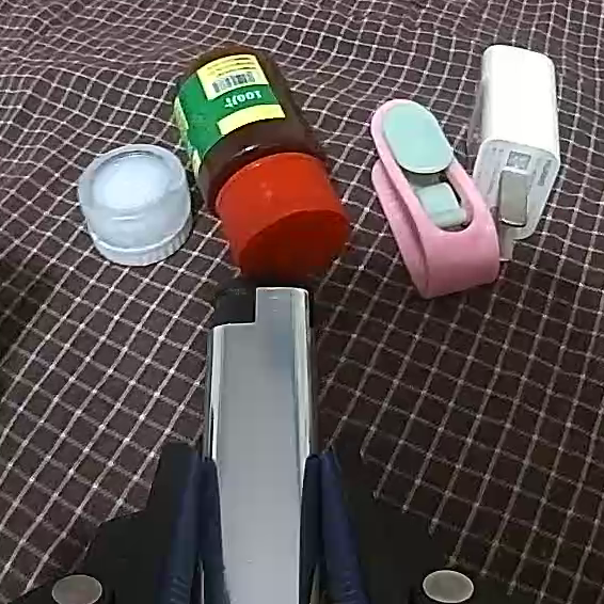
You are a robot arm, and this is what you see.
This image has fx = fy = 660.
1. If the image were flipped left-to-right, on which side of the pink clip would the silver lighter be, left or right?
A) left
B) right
B
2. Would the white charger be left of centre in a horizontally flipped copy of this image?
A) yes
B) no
A
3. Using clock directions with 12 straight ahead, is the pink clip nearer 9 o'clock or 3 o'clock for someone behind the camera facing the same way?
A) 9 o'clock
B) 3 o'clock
B
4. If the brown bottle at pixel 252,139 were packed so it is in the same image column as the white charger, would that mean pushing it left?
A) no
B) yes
A
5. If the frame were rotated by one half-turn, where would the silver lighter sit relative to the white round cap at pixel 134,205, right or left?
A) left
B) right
A
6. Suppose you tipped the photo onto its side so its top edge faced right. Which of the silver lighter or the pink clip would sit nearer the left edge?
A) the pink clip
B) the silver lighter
B
